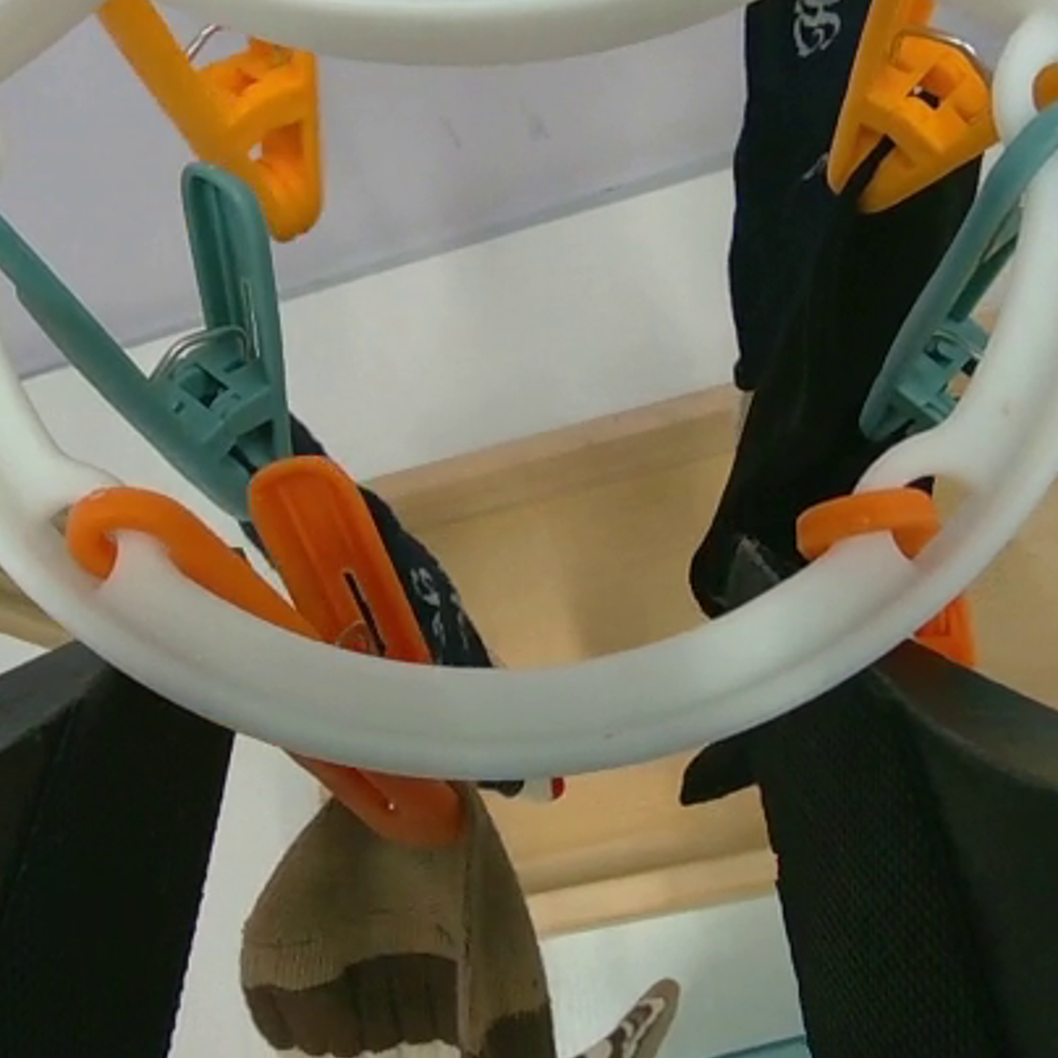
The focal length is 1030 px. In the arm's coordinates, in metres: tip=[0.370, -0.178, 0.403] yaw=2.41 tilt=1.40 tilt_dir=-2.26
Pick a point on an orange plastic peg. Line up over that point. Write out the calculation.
Orange plastic peg: at (339, 561)
Where the gripper would land: (683, 861)
Error right in the picture ≈ -0.004 m
Error up in the picture ≈ -0.016 m, ignoring height (the point only appears above the landing spot because of the viewpoint)
Picture right, in the arm's axes = (cos(yaw), sin(yaw)) = (cos(2.41), sin(2.41)) = (-0.744, 0.668)
Picture up, in the arm's axes = (-sin(yaw), cos(yaw)) = (-0.668, -0.744)
Move = error right · picture right + error up · picture up = -0.004 · (-0.744, 0.668) + (-0.016) · (-0.668, -0.744) = (0.014, 0.009) m
New position = tip + move = (0.370, -0.178) + (0.014, 0.009) = (0.384, -0.169) m
Length of the move = √(0.014² + 0.009²) = 0.017 m
Lined up before the move (within 0.02 m)? 0.017 < 0.02, so yes
